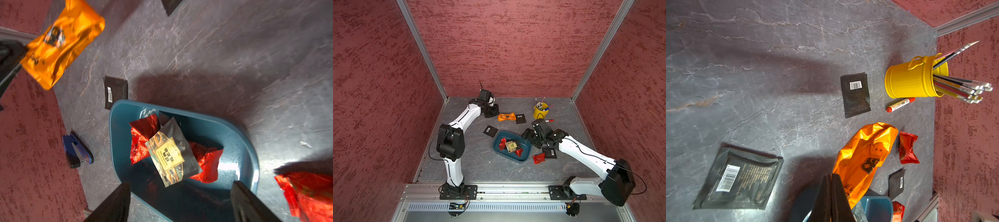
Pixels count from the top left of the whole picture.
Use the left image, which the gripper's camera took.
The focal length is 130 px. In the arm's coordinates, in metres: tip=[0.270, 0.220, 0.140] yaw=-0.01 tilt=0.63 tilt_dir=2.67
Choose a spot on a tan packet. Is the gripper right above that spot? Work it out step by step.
Tan packet: at (169, 156)
Spot straight below the gripper: (227, 136)
Offset right in the image ≈ -0.068 m
Offset up in the image ≈ -0.028 m
Image right, in the arm's axes = (cos(yaw), sin(yaw)) = (cos(-0.01), sin(-0.01)) = (1.000, -0.010)
Image up, in the arm's axes = (-sin(yaw), cos(yaw)) = (0.010, 1.000)
Move = offset right · image right + offset up · image up = -0.068 · (1.000, -0.010) + (-0.028) · (0.010, 1.000) = (-0.068, -0.027) m
Target = tip + move = (0.270, 0.220) + (-0.068, -0.027) = (0.202, 0.193) m
Distance to move = √((-0.068)² + (-0.027)²) = 0.073 m
Lined up (within 0.02 m)? 0.073 ≥ 0.02, so no
